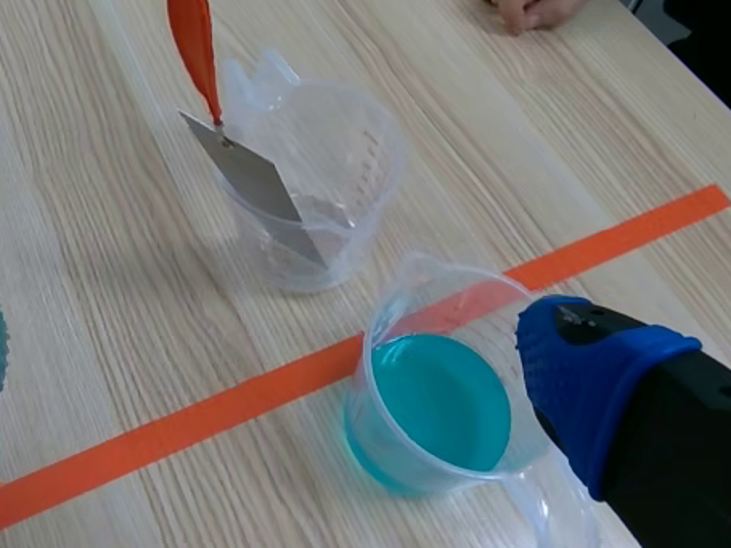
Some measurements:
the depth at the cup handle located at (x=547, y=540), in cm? 30.4 centimetres.
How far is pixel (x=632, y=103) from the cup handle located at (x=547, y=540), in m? 0.325 metres.
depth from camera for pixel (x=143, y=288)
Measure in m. 0.349 metres.
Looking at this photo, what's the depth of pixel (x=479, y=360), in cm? 31.9 centimetres.
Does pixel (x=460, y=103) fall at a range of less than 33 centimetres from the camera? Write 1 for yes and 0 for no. 0
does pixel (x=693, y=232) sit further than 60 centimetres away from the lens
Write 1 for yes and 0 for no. 0
